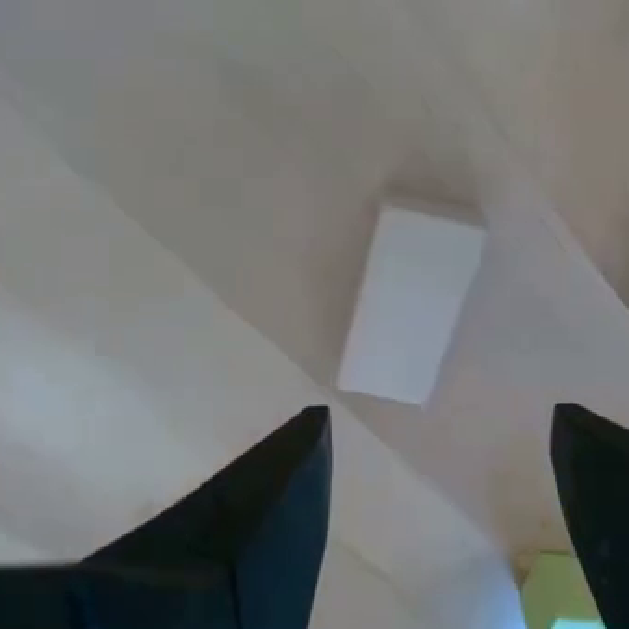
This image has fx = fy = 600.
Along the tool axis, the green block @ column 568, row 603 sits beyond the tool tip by eight centimetres.
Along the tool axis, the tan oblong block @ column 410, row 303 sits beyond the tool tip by seven centimetres.
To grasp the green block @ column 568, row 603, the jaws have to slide right.
